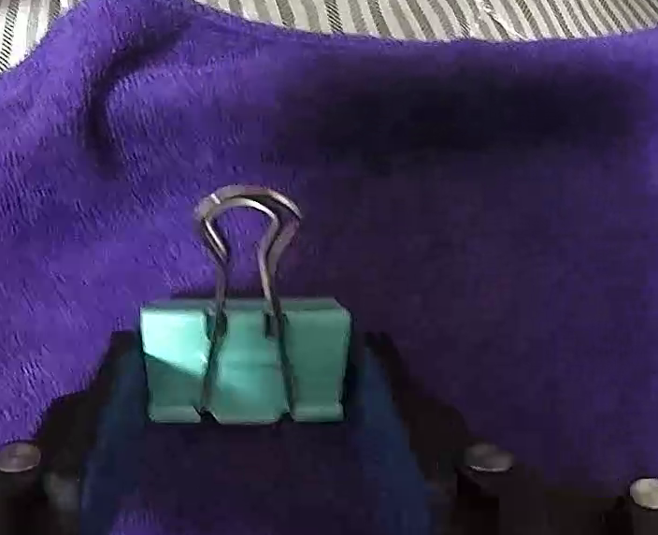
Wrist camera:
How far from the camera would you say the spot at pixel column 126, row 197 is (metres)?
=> The depth is 0.120 metres.
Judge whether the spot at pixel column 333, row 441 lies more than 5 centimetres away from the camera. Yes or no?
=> yes
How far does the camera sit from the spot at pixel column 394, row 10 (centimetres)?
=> I'd estimate 18.6 centimetres.
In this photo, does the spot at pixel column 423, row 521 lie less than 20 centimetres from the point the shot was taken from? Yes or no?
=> yes
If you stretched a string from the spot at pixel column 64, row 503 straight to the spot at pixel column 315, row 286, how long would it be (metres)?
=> About 0.082 metres.
